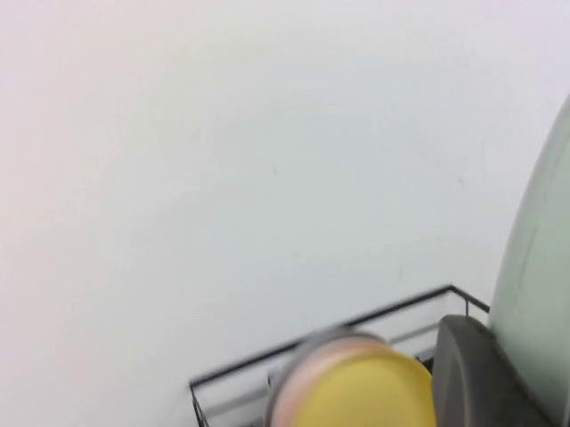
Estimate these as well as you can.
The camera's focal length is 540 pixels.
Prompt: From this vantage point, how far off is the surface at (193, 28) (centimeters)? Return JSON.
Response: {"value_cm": 60.1}

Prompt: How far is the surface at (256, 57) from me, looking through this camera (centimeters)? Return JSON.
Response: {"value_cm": 63.8}

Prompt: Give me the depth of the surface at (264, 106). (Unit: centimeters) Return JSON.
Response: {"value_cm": 65.8}

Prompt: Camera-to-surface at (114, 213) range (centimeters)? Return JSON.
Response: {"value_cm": 62.4}

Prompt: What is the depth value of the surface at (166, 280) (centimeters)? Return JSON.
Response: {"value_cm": 67.2}

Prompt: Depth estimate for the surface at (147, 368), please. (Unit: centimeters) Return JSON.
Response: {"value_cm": 69.6}

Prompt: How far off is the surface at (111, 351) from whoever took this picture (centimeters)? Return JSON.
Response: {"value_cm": 67.0}

